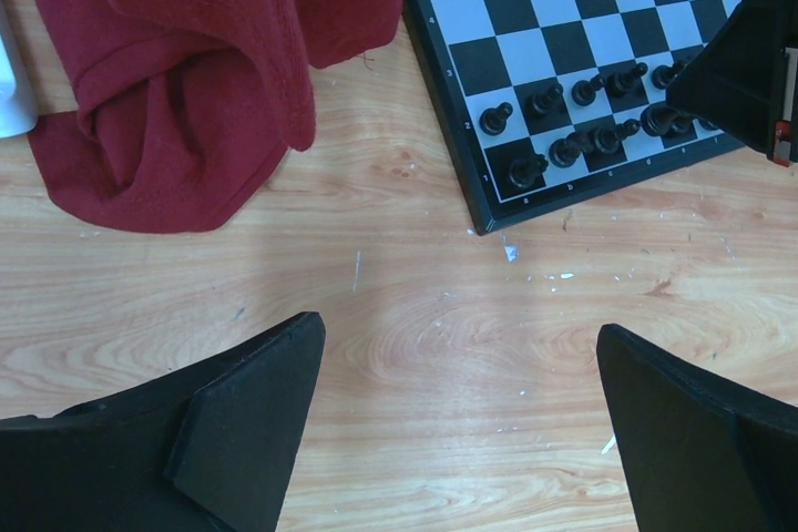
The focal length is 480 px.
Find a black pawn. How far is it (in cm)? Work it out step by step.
Pixel: (623, 80)
Edge pixels: (609, 89), (647, 70)
Size in the image = sqrt((647 - 609)^2 + (89 - 70)^2) = 42 px
True size: about 2.5 cm
Distance from the camera = focal length * true size / size in the image = 480 * 2.5 / 42 = 28.6 cm
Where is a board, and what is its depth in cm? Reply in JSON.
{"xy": [499, 47], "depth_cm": 28.5}
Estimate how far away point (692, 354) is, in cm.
33.5
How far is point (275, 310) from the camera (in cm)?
25.0
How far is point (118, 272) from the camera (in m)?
0.23
